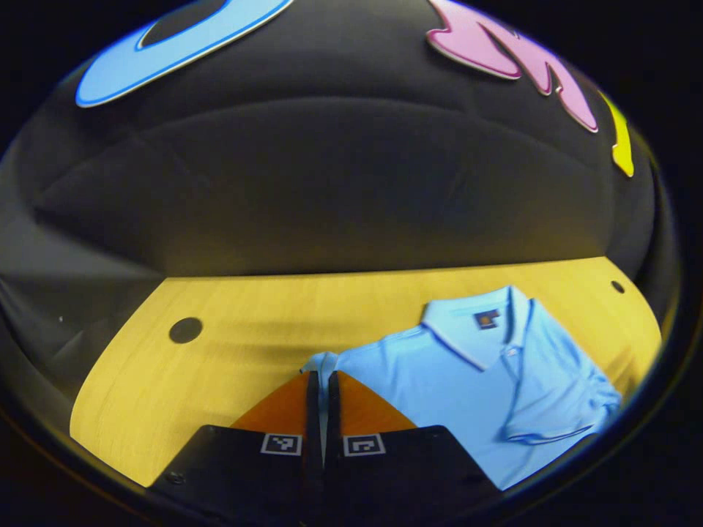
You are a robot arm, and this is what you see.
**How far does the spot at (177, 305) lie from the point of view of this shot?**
264 mm

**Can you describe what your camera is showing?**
My gripper, with its orange and black fingers, is at a light blue polo shirt lying partly folded on a wood-toned table, with a black backdrop behind it bearing colorful letter-like shapes.

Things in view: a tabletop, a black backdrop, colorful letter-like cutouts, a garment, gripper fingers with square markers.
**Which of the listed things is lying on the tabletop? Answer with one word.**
Garment

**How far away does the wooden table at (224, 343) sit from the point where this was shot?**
213 mm

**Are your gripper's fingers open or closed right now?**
Nearly or fully closed

